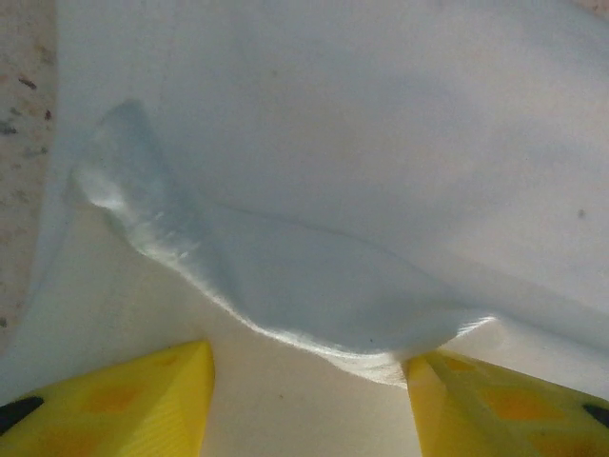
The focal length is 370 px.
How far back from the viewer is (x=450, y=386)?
0.069 metres

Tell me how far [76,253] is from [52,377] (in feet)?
0.112

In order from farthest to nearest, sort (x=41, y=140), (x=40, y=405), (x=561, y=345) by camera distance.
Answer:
(x=561, y=345)
(x=41, y=140)
(x=40, y=405)

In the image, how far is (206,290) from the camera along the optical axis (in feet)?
0.326

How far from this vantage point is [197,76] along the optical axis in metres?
0.091

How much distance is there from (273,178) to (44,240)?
0.059 meters

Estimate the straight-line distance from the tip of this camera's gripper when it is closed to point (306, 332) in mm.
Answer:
14

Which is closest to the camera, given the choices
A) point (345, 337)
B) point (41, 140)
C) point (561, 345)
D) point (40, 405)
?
point (40, 405)

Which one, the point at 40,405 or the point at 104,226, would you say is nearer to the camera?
the point at 40,405

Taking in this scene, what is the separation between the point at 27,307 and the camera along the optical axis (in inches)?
3.61

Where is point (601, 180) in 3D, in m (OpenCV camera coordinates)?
(0.102, -0.016, 0.126)

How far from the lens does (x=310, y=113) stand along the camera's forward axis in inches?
3.91

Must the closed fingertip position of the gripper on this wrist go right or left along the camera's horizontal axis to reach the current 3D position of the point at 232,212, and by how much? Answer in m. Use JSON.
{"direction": "left", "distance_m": 0.021}

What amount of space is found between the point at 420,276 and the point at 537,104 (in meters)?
0.065

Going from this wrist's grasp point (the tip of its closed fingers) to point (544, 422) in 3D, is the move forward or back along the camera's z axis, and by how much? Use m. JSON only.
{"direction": "back", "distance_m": 0.034}

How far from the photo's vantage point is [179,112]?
0.092 meters

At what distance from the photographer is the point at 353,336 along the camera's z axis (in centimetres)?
10.9

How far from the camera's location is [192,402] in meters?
0.080

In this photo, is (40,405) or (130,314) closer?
(40,405)

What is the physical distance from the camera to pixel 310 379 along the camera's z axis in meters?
0.114

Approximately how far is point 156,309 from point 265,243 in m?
0.034

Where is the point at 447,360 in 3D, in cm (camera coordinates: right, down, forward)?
(3.1, 2.9, 8.0)

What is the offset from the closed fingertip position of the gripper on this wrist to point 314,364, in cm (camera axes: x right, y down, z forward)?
(0.2, 0.7, 2.0)

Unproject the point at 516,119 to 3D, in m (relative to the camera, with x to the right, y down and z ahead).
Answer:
(0.066, -0.034, 0.114)

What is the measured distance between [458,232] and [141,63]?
101mm

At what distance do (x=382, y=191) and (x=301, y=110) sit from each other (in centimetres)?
3.3

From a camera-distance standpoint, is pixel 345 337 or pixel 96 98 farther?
pixel 345 337
